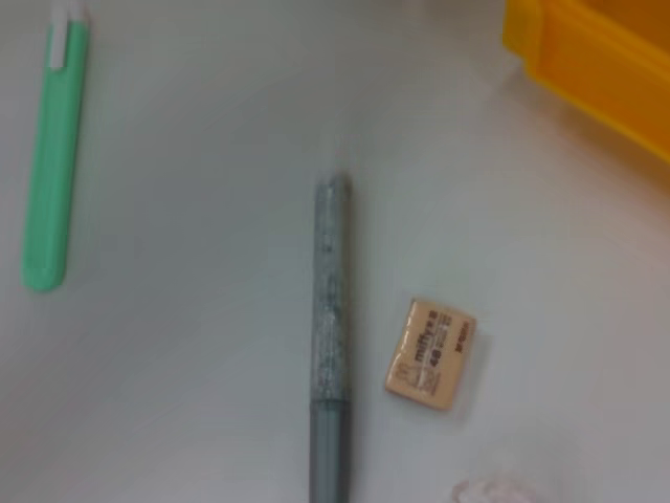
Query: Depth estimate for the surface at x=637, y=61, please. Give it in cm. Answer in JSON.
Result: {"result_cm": 18.1}
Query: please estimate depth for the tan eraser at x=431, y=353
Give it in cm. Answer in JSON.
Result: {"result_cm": 20.4}
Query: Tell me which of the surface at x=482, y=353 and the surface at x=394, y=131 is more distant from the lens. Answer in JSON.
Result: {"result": "surface at x=394, y=131"}
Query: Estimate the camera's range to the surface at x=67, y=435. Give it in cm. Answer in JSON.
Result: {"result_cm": 22.3}
